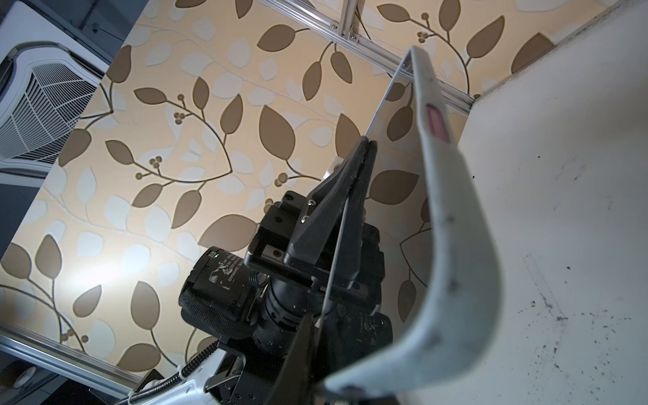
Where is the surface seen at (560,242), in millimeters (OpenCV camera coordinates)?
(282, 53, 280)

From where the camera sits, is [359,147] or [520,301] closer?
[359,147]

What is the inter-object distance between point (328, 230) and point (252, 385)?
0.164 m

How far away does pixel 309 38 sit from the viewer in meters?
0.682

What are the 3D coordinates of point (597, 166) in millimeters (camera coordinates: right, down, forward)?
(324, -35, 277)

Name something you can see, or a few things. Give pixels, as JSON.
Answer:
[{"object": "pale case", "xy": [456, 228]}]

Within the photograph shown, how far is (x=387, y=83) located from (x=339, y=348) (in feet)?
2.446

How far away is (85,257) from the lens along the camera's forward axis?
1.892 ft

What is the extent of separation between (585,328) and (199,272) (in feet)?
1.232

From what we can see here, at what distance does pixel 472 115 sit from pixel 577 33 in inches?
9.46

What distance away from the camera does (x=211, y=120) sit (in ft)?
2.078

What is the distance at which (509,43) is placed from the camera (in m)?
0.496

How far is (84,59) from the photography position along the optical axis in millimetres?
1585

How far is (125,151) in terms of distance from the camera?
0.603 metres

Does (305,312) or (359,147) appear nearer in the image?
(359,147)

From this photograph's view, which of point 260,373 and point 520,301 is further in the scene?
point 520,301

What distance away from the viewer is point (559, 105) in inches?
14.49

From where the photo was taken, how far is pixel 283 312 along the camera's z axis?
182 mm
